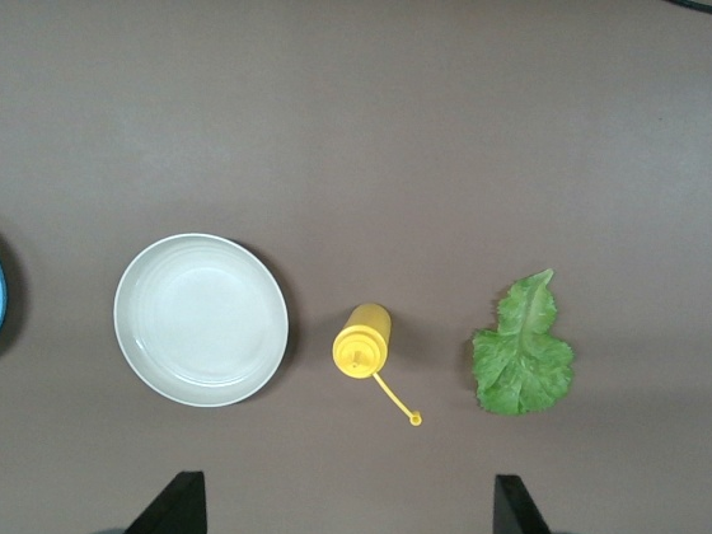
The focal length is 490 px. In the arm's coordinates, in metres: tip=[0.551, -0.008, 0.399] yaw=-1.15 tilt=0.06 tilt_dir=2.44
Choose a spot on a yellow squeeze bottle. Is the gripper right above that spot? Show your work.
Yellow squeeze bottle: pixel (362, 342)
Where the gripper would land: (392, 310)
Error right in the image ≈ -0.021 m
Error up in the image ≈ -0.005 m
Image right, in the arm's axes = (cos(yaw), sin(yaw)) = (cos(-1.15), sin(-1.15)) = (0.408, -0.913)
Image up, in the arm's axes = (-sin(yaw), cos(yaw)) = (0.913, 0.408)
Move = error right × image right + error up × image up = -0.021 × (0.408, -0.913) + (-0.005) × (0.913, 0.408) = (-0.013, 0.017) m
New position = tip + move = (0.551, -0.008) + (-0.013, 0.017) = (0.538, 0.009) m
Length of the move = √((-0.013)² + 0.017²) = 0.021 m
Lined up (within 0.02 m)? 0.021 ≥ 0.02, so no
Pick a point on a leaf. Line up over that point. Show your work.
Leaf: pixel (524, 374)
Where the gripper would land: (392, 310)
Error right in the image ≈ 0.147 m
Error up in the image ≈ -0.071 m
Image right, in the arm's axes = (cos(yaw), sin(yaw)) = (cos(-1.15), sin(-1.15)) = (0.408, -0.913)
Image up, in the arm's axes = (-sin(yaw), cos(yaw)) = (0.913, 0.408)
Move = error right × image right + error up × image up = 0.147 × (0.408, -0.913) + (-0.071) × (0.913, 0.408) = (-0.005, -0.163) m
New position = tip + move = (0.551, -0.008) + (-0.005, -0.163) = (0.546, -0.171) m
Length of the move = √((-0.005)² + (-0.163)²) = 0.163 m
Lined up already (within 0.02 m)? 0.163 ≥ 0.02, so no
